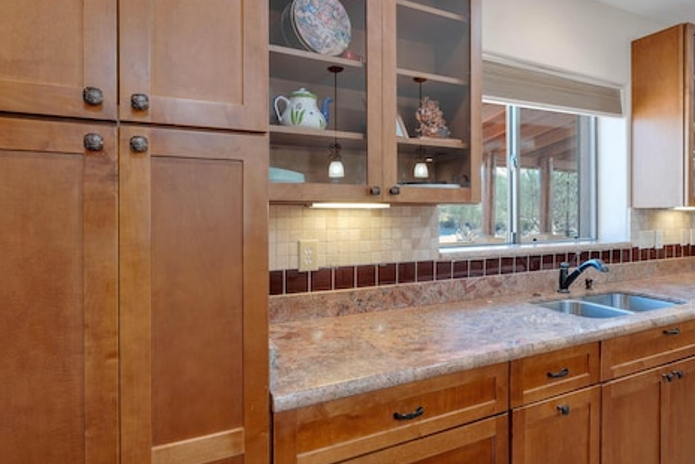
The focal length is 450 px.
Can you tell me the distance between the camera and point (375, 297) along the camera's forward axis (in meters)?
1.94

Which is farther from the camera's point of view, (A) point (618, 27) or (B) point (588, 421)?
(A) point (618, 27)

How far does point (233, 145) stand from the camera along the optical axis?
1.07m

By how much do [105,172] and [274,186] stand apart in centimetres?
56

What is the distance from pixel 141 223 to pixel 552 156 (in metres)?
2.44

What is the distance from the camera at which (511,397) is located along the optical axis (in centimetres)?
143

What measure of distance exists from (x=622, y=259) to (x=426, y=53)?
5.99ft

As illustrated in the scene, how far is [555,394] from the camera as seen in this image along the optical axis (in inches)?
59.1

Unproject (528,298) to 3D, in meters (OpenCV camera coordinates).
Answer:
(0.90, 0.33, 2.16)

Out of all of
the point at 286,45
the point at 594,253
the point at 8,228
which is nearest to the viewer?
the point at 8,228

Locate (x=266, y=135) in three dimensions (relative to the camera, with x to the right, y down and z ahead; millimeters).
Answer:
(-188, -232, 1109)

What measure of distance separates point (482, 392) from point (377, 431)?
0.37 metres

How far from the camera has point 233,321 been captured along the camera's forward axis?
108 centimetres

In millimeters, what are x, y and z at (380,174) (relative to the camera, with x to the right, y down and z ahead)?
(122, -204, 1595)

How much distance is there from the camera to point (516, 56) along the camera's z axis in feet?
7.47

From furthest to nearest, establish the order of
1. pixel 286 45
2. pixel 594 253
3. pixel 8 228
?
pixel 594 253 > pixel 286 45 > pixel 8 228

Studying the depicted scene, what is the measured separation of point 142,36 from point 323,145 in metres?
0.69

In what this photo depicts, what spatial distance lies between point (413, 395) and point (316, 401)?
301mm

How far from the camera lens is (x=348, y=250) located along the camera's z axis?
192 centimetres

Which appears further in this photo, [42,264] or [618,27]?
[618,27]

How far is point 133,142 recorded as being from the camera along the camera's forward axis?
0.99 m

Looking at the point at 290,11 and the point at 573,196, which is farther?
the point at 573,196

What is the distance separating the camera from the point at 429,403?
131 centimetres
